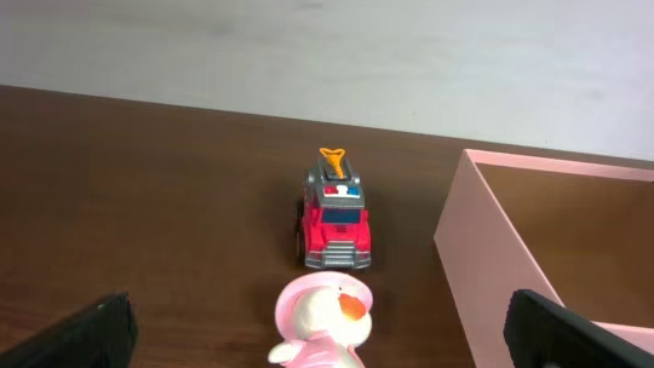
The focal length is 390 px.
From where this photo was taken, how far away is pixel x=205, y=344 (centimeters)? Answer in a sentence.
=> Seen from the camera, pixel x=205, y=344 lies at a depth of 27.3 cm.
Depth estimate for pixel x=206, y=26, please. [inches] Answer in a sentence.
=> The distance from the camera to pixel x=206, y=26 is 21.9 in.
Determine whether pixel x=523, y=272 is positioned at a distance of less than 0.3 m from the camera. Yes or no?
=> Yes.
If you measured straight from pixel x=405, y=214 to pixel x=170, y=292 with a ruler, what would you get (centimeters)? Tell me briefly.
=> Straight-line distance, pixel x=405, y=214 to pixel x=170, y=292: 25.0 cm.
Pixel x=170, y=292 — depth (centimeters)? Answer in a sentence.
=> Along the camera's viewing axis, pixel x=170, y=292 is 30.7 cm out.
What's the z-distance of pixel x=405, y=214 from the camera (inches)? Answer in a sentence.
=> Pixel x=405, y=214 sits 17.2 in from the camera.
